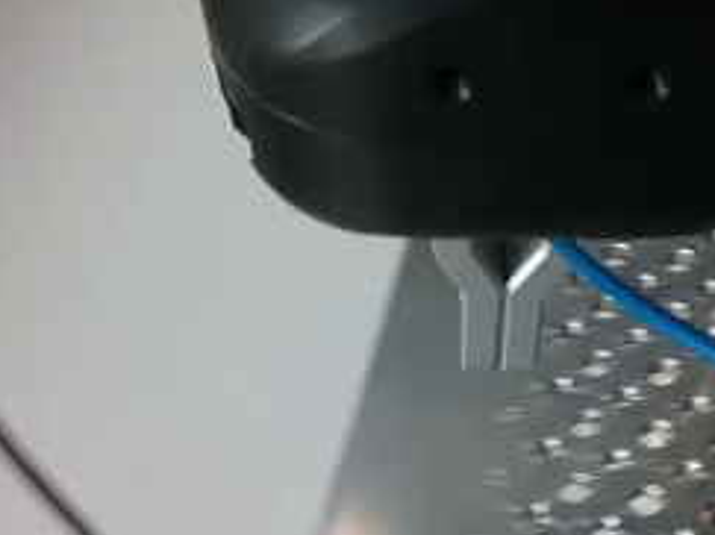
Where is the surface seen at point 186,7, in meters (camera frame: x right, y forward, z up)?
(-0.075, 0.410, 0.115)

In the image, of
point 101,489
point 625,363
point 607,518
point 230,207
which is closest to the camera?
point 607,518

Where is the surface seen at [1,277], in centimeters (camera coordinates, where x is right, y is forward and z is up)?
(-13.4, 35.2, -0.4)

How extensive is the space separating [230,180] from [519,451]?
0.16 metres

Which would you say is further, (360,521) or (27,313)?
(27,313)

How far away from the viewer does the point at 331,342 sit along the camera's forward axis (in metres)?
0.30

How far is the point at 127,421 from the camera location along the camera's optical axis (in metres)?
0.30

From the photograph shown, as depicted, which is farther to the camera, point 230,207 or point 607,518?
point 230,207

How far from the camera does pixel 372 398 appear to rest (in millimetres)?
284

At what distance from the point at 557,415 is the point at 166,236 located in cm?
16.4

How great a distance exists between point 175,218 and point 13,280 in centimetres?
6.5

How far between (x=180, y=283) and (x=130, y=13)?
0.501ft

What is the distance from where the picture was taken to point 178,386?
1.006 feet

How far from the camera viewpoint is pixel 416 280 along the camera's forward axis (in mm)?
303

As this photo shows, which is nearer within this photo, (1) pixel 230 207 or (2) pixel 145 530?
(2) pixel 145 530

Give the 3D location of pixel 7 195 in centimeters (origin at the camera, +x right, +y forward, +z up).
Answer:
(-14.0, 37.6, 2.9)

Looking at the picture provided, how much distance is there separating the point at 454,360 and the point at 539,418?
0.03 m

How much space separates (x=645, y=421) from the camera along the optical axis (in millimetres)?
257

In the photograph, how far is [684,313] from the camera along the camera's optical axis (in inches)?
10.70

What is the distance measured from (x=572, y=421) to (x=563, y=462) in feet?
0.04

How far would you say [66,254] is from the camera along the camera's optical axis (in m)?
0.35

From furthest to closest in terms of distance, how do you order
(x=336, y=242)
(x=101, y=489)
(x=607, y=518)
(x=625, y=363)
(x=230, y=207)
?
1. (x=230, y=207)
2. (x=336, y=242)
3. (x=101, y=489)
4. (x=625, y=363)
5. (x=607, y=518)

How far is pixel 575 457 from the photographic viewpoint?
257mm
